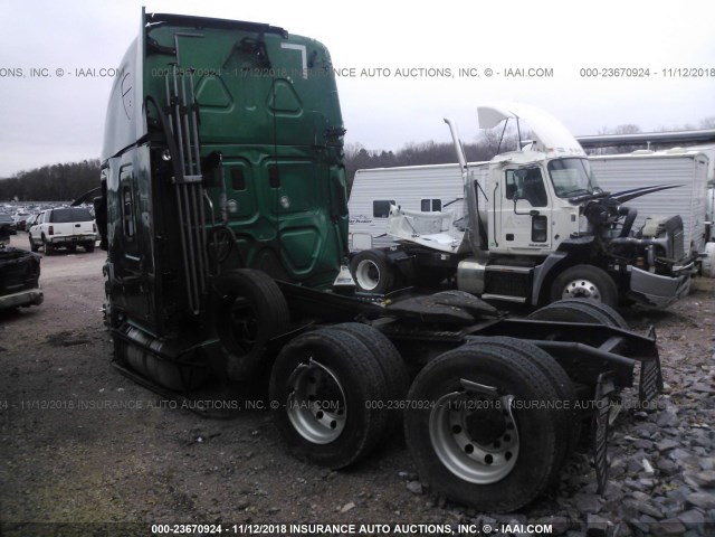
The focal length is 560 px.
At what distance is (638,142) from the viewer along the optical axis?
18.8 m

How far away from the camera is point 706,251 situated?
1111cm

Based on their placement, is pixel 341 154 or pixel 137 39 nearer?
pixel 137 39

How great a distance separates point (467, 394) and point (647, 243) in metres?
6.50

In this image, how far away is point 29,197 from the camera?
5334 cm

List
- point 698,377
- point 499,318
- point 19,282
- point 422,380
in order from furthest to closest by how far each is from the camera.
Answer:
point 19,282, point 698,377, point 499,318, point 422,380

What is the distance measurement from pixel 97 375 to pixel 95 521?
3262mm

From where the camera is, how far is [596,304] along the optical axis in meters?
4.65

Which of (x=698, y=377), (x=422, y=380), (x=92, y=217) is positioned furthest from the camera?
(x=92, y=217)

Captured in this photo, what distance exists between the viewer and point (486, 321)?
13.9ft

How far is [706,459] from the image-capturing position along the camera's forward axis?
3459mm

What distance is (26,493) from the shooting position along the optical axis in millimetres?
3666

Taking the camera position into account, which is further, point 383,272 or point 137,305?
point 383,272

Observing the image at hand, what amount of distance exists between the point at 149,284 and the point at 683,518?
4.34 metres

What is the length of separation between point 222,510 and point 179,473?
2.17 feet

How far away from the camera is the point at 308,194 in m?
5.67

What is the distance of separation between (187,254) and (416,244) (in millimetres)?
7087

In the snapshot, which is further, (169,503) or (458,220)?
(458,220)

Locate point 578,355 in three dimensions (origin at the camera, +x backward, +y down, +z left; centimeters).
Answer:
(-339, 52, -133)

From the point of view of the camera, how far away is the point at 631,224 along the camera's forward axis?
8.98 meters

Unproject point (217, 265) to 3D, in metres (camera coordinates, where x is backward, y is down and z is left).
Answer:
(-4.90, -0.02, 1.22)

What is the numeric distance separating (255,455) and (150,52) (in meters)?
3.44

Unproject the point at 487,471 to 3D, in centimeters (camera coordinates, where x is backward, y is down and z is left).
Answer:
(-317, 114, -73)
